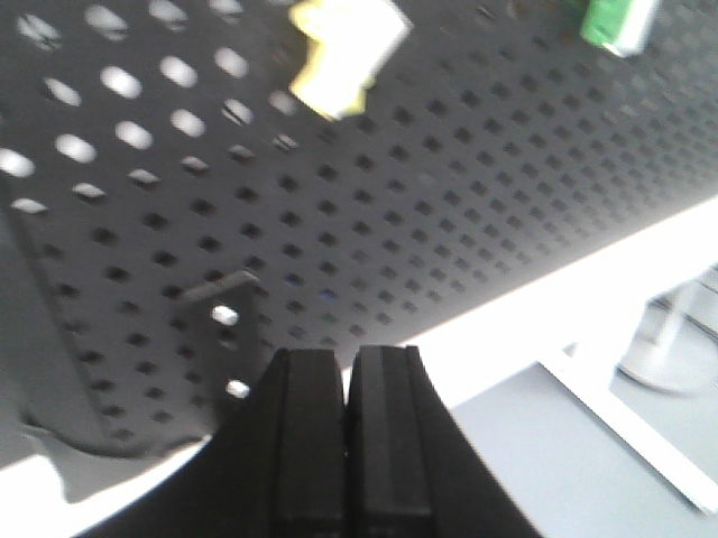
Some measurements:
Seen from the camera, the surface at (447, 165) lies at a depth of 238 mm.
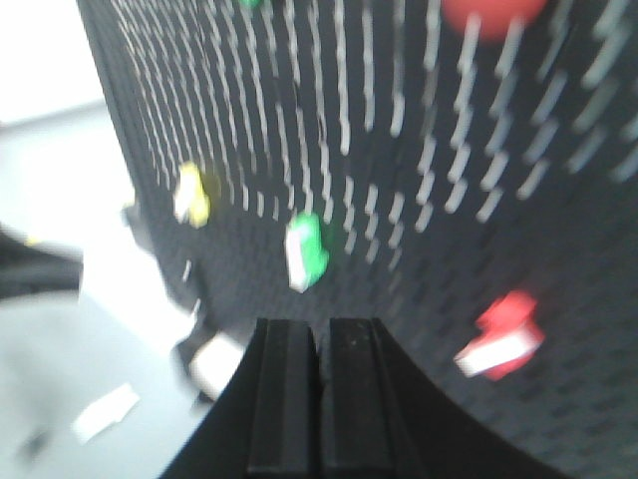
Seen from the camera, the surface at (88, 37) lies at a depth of 442 mm.
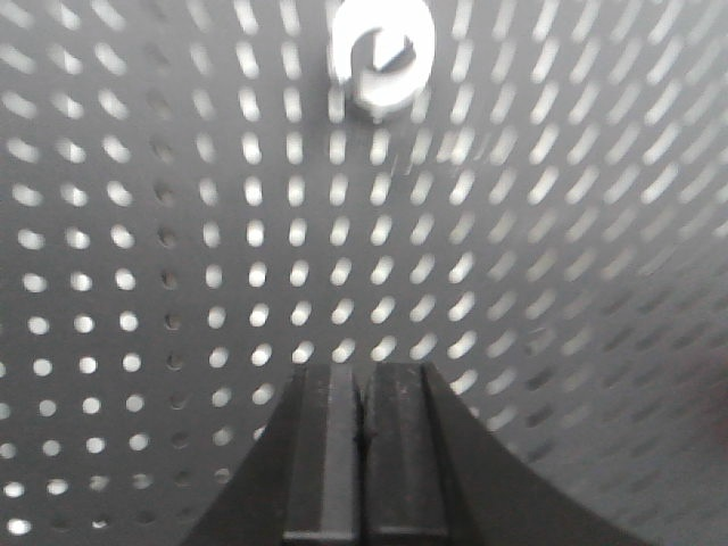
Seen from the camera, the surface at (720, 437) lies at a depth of 242 mm.
